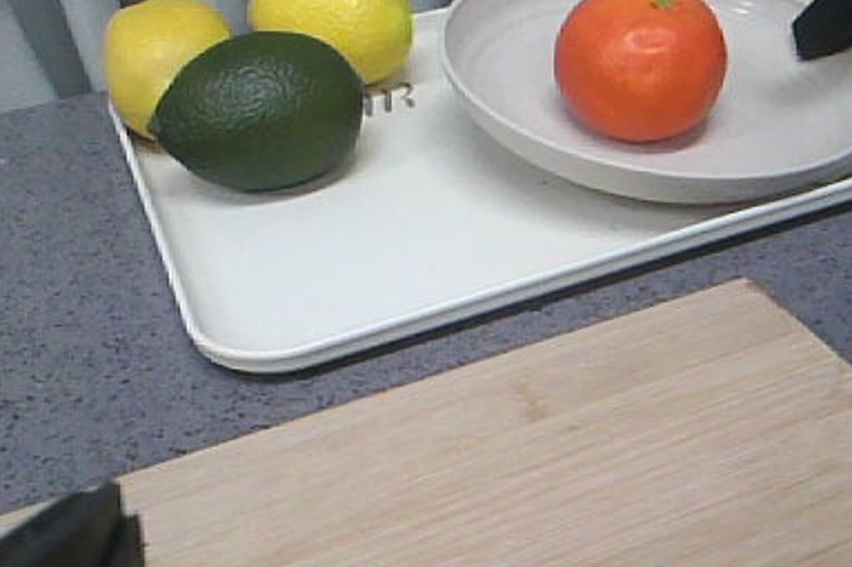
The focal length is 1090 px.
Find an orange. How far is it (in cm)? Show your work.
Location: (637, 58)
Edge pixels: (563, 22), (714, 98)
Span in the image = sqrt((714 - 563)^2 + (98 - 22)^2) = 169 px
Real span: about 7.1 cm
Distance = focal length * real span / span in the image = 1090 * 7.1 / 169 = 45.8 cm
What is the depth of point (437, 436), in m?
0.323
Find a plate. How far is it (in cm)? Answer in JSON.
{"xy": [790, 125], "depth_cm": 49.3}
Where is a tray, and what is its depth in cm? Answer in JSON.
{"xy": [434, 232], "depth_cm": 44.0}
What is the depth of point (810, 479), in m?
0.303
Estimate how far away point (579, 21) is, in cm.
45.9
